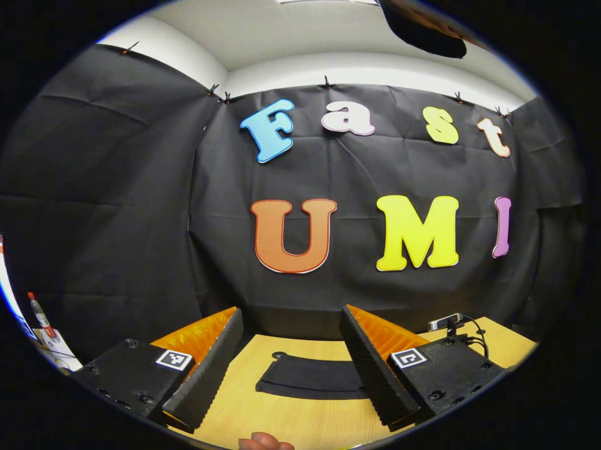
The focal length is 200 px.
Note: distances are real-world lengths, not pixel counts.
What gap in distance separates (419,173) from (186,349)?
0.81 meters

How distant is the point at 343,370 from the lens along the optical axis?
444mm

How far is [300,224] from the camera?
0.69 metres

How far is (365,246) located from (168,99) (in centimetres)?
103.4

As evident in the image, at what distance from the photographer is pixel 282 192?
0.71m

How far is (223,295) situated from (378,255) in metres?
0.60

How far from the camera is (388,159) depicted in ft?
2.18

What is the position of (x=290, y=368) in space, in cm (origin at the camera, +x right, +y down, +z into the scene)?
(-2.4, 49.2, 45.8)

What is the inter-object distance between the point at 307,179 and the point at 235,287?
1.716 ft

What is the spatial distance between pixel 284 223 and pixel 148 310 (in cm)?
61.2

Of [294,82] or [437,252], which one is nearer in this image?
[437,252]

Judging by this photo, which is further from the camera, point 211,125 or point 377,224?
point 211,125

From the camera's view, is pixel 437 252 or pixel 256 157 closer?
pixel 437 252

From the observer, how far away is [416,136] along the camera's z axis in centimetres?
65.1

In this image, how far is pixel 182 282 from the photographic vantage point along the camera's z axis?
2.144ft

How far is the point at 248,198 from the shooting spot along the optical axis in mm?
722

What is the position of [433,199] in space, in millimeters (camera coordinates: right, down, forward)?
(484, -106, 608)

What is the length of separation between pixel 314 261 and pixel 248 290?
274 mm

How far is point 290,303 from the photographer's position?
0.66 meters

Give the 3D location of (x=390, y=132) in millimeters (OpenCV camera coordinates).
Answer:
(369, -430, 678)

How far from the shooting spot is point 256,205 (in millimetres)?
712
